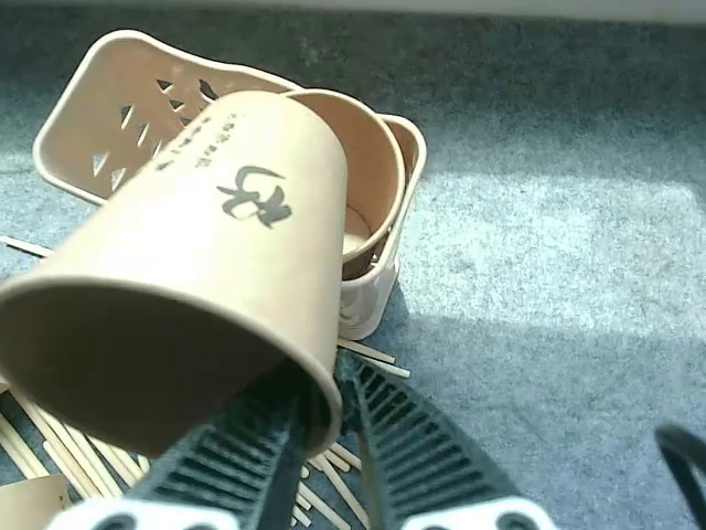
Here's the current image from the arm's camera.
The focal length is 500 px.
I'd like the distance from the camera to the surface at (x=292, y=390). 10.8cm
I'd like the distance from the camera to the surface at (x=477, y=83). 38.9cm
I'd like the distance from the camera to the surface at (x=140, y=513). 7.2cm
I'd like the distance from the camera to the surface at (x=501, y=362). 33.0cm
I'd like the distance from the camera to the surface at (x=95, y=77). 21.6cm
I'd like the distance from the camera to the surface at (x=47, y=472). 30.9cm
